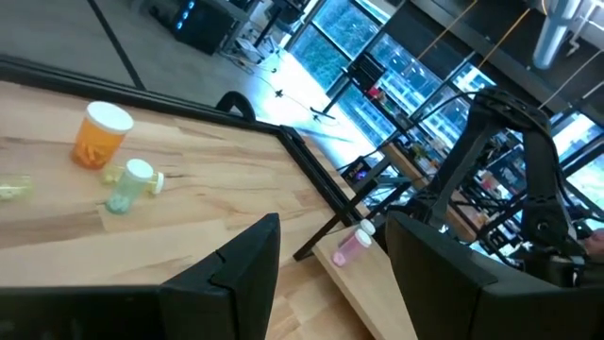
depth to the orange bottle: 317 mm
the orange bottle tip-to-tip length: 76 mm
the pink vial near <349, 250> observed depth: 450 mm
